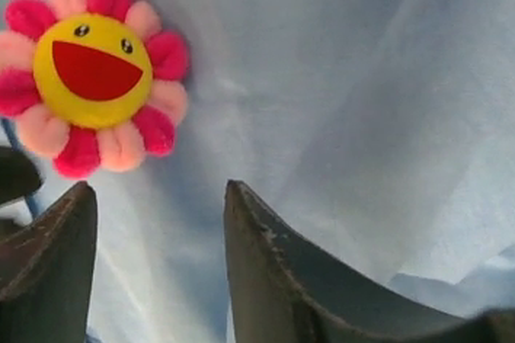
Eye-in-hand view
Prompt: Is it left or right that the pink flower brooch needs to move in order to be horizontally centred in the image?
Response: Right

Prompt: Is it true that advancing the gripper 2 centimetres would make its fingertips undershoot the pink flower brooch? Yes or no?
Response: Yes

